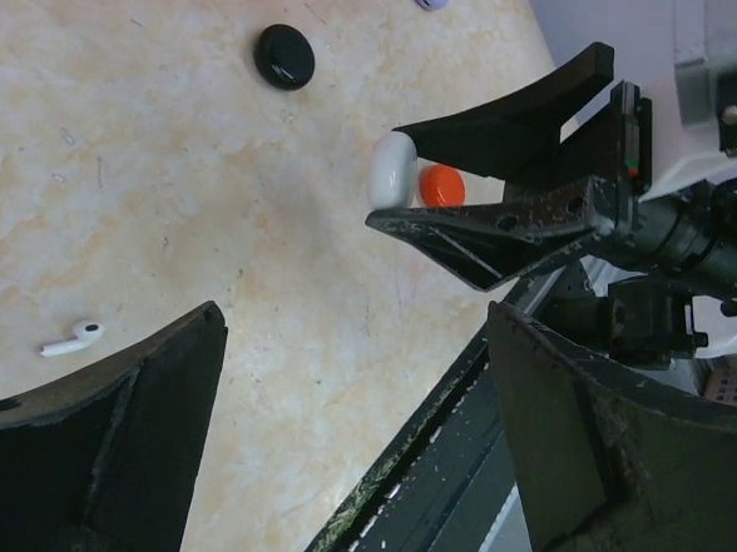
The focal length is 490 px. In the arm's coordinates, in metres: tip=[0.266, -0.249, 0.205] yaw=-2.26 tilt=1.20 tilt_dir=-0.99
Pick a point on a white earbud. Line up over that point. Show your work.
White earbud: pixel (87, 332)
Going straight down, the gripper lands at: (171, 341)
Error right in the picture ≈ -0.049 m
Error up in the picture ≈ 0.003 m
Picture right, in the arm's axes = (cos(yaw), sin(yaw)) = (cos(-2.26), sin(-2.26)) = (-0.636, -0.772)
Picture up, in the arm's axes = (-sin(yaw), cos(yaw)) = (0.772, -0.636)
Move = error right * picture right + error up * picture up = -0.049 * (-0.636, -0.772) + 0.003 * (0.772, -0.636) = (0.033, 0.036) m
New position = tip + move = (0.266, -0.249) + (0.033, 0.036) = (0.299, -0.213) m
Length of the move = sqrt(0.033^2 + 0.036^2) = 0.049 m
Lined up already (within 0.02 m)? 0.049 >= 0.02, so no
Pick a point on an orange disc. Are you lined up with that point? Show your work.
Orange disc: pixel (440, 182)
Going straight down, the gripper lands at: (171, 341)
Error right in the picture ≈ 0.225 m
Error up in the picture ≈ 0.150 m
Picture right, in the arm's axes = (cos(yaw), sin(yaw)) = (cos(-2.26), sin(-2.26)) = (-0.636, -0.772)
Picture up, in the arm's axes = (-sin(yaw), cos(yaw)) = (0.772, -0.636)
Move = error right * picture right + error up * picture up = 0.225 * (-0.636, -0.772) + 0.150 * (0.772, -0.636) = (-0.027, -0.269) m
New position = tip + move = (0.266, -0.249) + (-0.027, -0.269) = (0.239, -0.518) m
Length of the move = sqrt((-0.027)^2 + (-0.269)^2) = 0.270 m
Lined up (within 0.02 m)? 0.270 >= 0.02, so no
